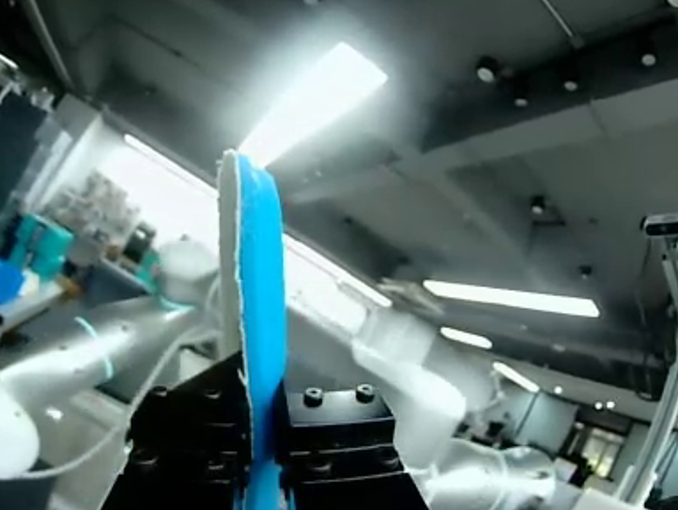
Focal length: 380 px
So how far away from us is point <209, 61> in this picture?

roughly 329 centimeters

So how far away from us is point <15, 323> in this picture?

roughly 106 centimeters

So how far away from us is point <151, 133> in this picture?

roughly 445 centimeters

